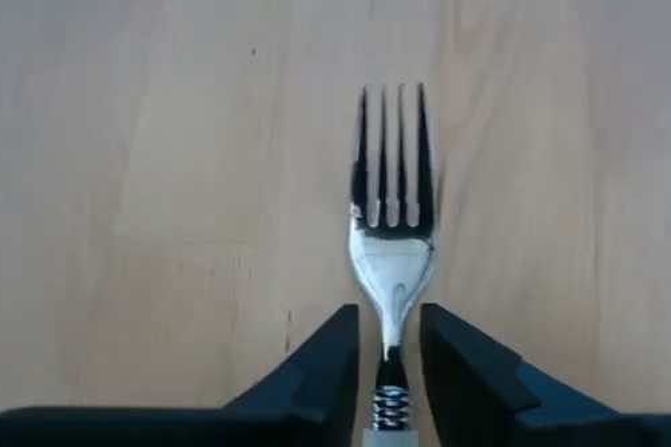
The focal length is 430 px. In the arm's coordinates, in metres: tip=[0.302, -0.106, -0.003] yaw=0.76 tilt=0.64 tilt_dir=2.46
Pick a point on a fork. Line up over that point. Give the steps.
Fork: pixel (392, 242)
Where the gripper would land: (387, 321)
Offset right in the picture ≈ 0.002 m
Offset up in the picture ≈ 0.021 m
Picture right, in the arm's axes = (cos(yaw), sin(yaw)) = (cos(0.76), sin(0.76)) = (0.725, 0.689)
Picture up, in the arm's axes = (-sin(yaw), cos(yaw)) = (-0.689, 0.725)
Move = offset right × picture right + offset up × picture up = 0.002 × (0.725, 0.689) + 0.021 × (-0.689, 0.725) = (-0.013, 0.017) m
Goal = tip + move = (0.302, -0.106) + (-0.013, 0.017) = (0.289, -0.089) m
Distance to move = √((-0.013)² + 0.017²) = 0.021 m
Lined up before moving (within 0.02 m)? 0.021 ≥ 0.02, so no
